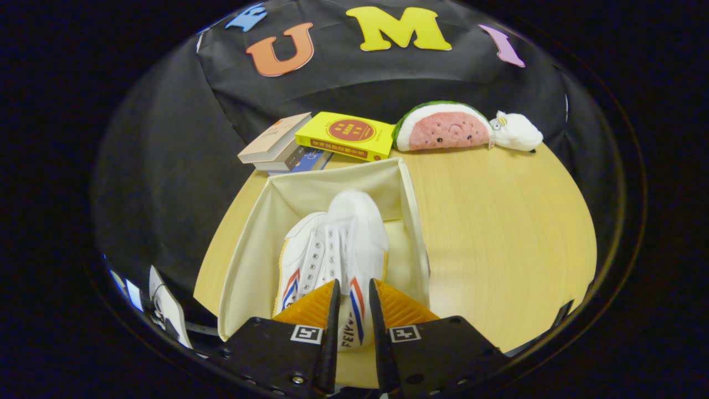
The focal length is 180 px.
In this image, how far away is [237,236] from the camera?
393 millimetres

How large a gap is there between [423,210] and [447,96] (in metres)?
0.582

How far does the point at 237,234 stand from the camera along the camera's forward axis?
0.398 meters

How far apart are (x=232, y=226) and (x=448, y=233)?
21.71 inches

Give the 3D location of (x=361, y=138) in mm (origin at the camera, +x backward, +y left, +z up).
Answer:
(-444, -6, 197)

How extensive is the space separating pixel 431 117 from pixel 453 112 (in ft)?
0.227

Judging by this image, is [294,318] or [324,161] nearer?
[294,318]

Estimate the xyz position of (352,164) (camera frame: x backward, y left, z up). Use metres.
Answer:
(-0.478, 0.019, 0.122)

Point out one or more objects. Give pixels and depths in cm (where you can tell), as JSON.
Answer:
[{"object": "worktop", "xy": [498, 233], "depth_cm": 25.7}, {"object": "open box", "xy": [250, 249], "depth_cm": 18.5}, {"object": "white shoe", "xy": [360, 244]}]

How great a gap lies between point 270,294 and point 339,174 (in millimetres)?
211

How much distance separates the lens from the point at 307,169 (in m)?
0.449

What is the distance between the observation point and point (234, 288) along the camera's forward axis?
0.142 m

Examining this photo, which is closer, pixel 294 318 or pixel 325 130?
pixel 294 318

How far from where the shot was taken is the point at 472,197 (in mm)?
330

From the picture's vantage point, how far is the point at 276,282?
8.38 inches

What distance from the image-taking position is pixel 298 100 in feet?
2.039

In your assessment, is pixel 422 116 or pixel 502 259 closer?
pixel 502 259

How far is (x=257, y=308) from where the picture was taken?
0.525 feet
